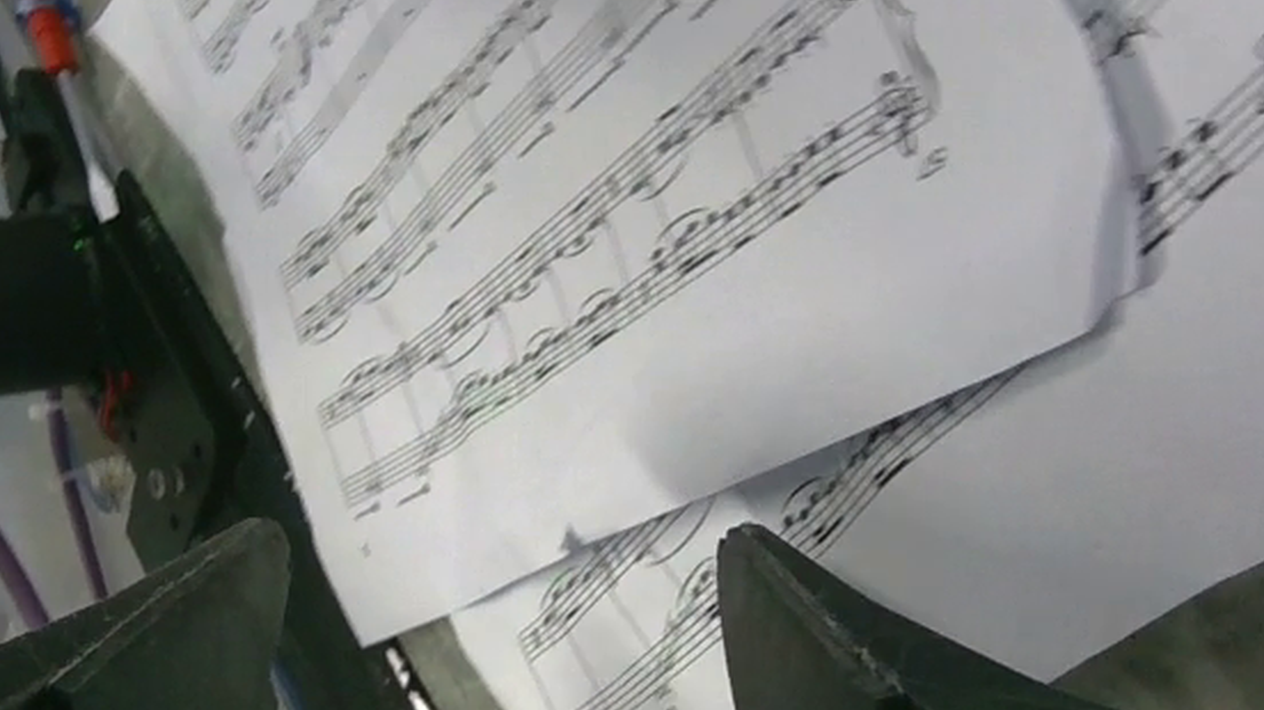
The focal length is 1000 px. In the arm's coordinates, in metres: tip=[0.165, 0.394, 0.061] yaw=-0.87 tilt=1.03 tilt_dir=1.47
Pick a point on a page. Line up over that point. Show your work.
Page: at (653, 140)
Spot straight below the gripper: (706, 484)
Error right in the image: about -0.014 m
Error up in the image: about 0.061 m
Image right, in the arm's axes = (cos(yaw), sin(yaw)) = (cos(-0.87), sin(-0.87)) = (0.645, -0.764)
Image up, in the arm's axes = (-sin(yaw), cos(yaw)) = (0.764, 0.645)
Move = error right * image right + error up * image up = -0.014 * (0.645, -0.764) + 0.061 * (0.764, 0.645) = (0.038, 0.050) m
New position = tip + move = (0.165, 0.394) + (0.038, 0.050) = (0.203, 0.444) m
Distance to move = sqrt(0.038^2 + 0.050^2) = 0.063 m
Lined up before moving (within 0.02 m)? 0.063 >= 0.02, so no
